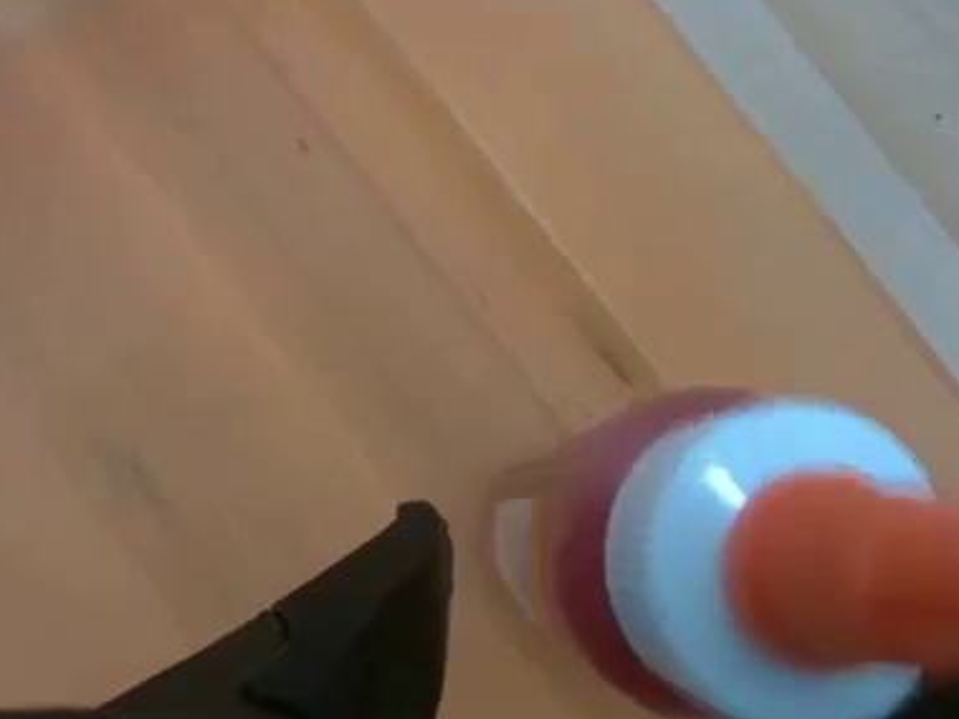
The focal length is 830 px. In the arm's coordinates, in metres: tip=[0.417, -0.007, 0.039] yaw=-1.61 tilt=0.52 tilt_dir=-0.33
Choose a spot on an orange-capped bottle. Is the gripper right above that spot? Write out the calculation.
Orange-capped bottle: pixel (735, 548)
Going straight down, the gripper lands at: (635, 533)
Gap right in the picture: about -0.003 m
Gap up in the picture: about 0.000 m
Picture right, in the arm's axes = (cos(yaw), sin(yaw)) = (cos(-1.61), sin(-1.61)) = (-0.039, -0.999)
Picture up, in the arm's axes = (-sin(yaw), cos(yaw)) = (0.999, -0.039)
Move = gap right * picture right + gap up * picture up = -0.003 * (-0.039, -0.999) + 0.000 * (0.999, -0.039) = (0.000, 0.003) m
New position = tip + move = (0.417, -0.007) + (0.000, 0.003) = (0.417, -0.004) m
Distance to move = sqrt(0.000^2 + 0.003^2) = 0.003 m
Lined up (within 0.02 m)? 0.003 < 0.02, so yes
